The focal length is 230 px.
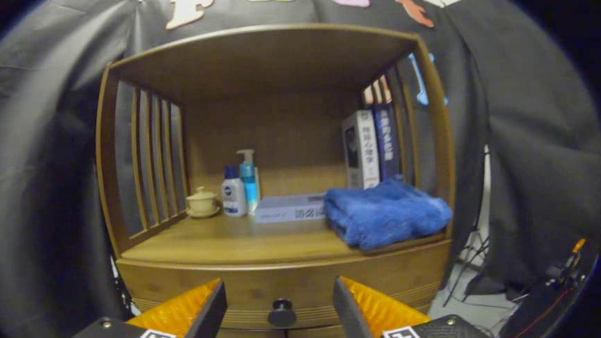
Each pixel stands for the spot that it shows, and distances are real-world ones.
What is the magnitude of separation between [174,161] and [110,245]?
17.08 inches

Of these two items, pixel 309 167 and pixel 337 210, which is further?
pixel 309 167

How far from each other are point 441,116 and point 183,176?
0.625 meters

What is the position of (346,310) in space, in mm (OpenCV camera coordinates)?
(28, 88, 100)

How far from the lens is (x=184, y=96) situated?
53.4 centimetres

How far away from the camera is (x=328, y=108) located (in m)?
0.646

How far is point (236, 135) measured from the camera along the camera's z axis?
62.2 cm

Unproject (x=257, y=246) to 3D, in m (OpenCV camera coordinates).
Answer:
(-0.065, 0.136, 0.326)

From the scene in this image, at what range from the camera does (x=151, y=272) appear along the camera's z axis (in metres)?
0.253

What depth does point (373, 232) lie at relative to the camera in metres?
0.272

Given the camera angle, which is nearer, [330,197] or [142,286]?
[142,286]

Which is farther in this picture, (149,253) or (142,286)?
(149,253)

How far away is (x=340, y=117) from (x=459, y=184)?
2.022 feet

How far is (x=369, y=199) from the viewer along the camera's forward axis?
1.147ft

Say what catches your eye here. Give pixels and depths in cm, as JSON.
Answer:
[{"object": "small lidded cup", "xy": [202, 202], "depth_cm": 51.6}, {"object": "wooden cabinet", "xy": [277, 270], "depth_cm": 26.4}, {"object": "countertop", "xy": [229, 236], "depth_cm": 37.8}, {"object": "folded blue towel", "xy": [385, 211], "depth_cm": 29.2}, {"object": "flat box", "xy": [288, 208], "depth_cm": 46.3}]

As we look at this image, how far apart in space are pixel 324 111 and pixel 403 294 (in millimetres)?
558

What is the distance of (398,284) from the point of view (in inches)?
10.97

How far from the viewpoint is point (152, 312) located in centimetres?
7.3
